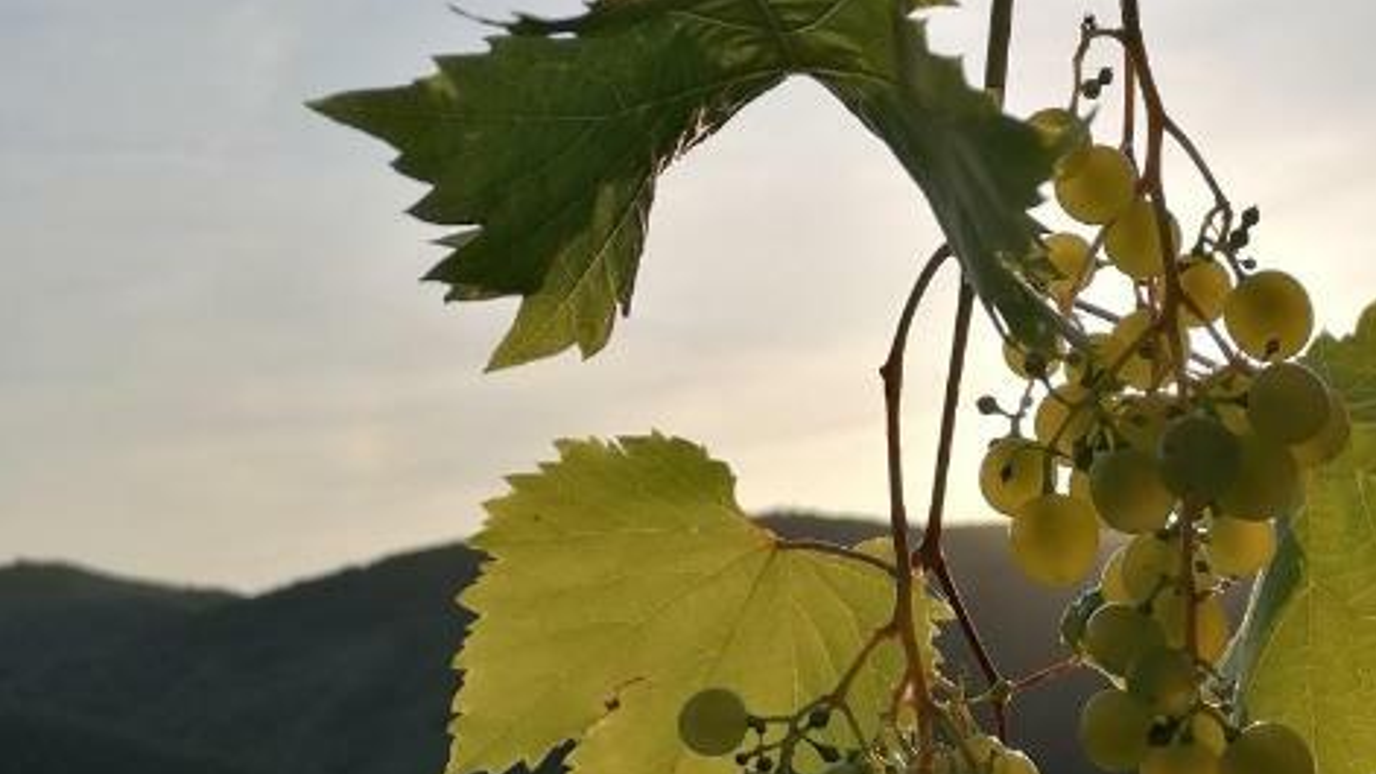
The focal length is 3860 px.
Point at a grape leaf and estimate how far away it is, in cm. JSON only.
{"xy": [688, 71], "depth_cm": 57.9}
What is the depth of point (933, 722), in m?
0.64
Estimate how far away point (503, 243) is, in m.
0.58
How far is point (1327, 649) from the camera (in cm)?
72.3
